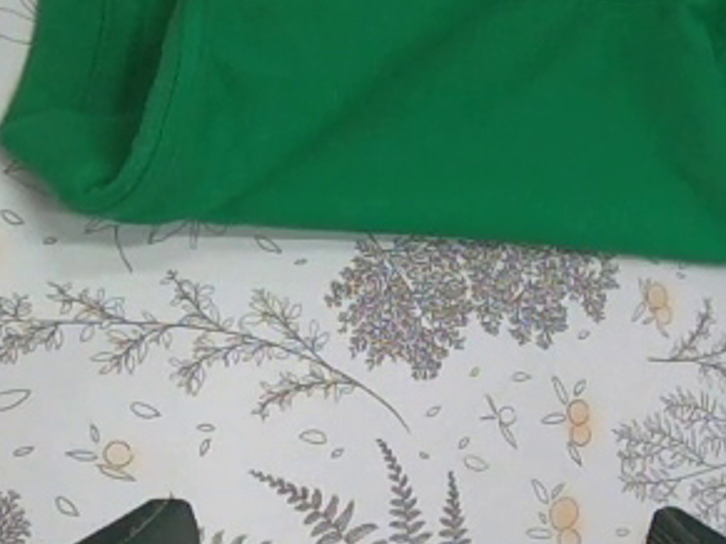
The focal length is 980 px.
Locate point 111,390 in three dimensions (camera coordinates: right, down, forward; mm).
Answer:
(-69, 33, 270)

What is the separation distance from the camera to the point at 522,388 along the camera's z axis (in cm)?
33.4

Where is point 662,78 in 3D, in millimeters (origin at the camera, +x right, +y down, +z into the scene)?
(112, -71, 372)

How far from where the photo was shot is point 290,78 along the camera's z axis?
0.287 metres

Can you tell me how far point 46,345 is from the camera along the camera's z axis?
10.40 inches

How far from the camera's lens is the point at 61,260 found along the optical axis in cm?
27.1

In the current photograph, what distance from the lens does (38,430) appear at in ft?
0.849

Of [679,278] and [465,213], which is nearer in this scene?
[465,213]

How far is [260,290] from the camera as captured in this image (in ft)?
0.970

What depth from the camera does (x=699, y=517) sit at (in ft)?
1.191

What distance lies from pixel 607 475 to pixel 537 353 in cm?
5.3

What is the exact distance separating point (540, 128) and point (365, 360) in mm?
104

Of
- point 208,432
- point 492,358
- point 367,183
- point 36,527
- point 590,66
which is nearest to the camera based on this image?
point 36,527

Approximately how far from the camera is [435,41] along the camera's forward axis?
0.321 metres

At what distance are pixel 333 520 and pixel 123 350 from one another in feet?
0.262

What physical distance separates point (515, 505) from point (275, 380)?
9.6cm

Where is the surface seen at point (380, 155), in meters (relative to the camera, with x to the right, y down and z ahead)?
(0.006, -0.035, 0.308)

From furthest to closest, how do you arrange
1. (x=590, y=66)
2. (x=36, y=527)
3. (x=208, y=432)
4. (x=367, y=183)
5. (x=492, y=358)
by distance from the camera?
(x=590, y=66) → (x=492, y=358) → (x=367, y=183) → (x=208, y=432) → (x=36, y=527)

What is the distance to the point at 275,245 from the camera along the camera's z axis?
0.301 m

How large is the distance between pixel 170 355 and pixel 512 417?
12.0 cm

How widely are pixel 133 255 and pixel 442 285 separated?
0.102 meters

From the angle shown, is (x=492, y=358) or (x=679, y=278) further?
(x=679, y=278)

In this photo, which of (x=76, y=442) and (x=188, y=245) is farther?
(x=188, y=245)
